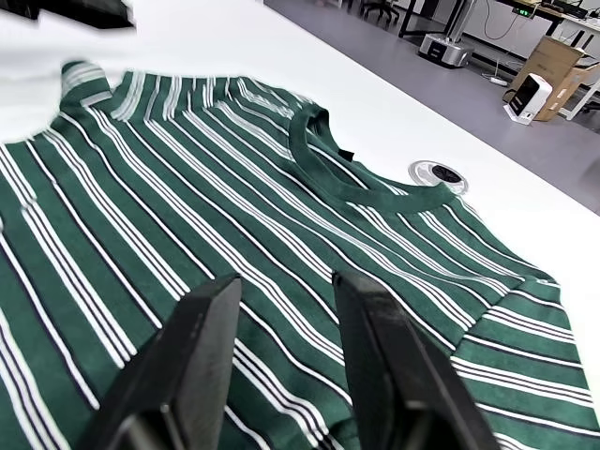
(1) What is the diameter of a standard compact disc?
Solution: A standard compact disc is 12 centimetres in diameter.
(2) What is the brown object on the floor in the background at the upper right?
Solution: It looks like a cardboard box.
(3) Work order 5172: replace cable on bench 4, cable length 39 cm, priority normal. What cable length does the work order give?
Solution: The work order gives a cable length of 39 cm.
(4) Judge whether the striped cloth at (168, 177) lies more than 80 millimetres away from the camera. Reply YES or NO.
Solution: YES
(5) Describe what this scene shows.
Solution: A dark green shirt with white stripes is spread out on a white table, with black gripper fingers reaching over it from the bottom of the view. Behind the table is a room with a grey floor, where a cardboard box and some furniture can be seen.
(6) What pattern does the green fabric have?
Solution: It has white stripes, some single and some grouped close together.
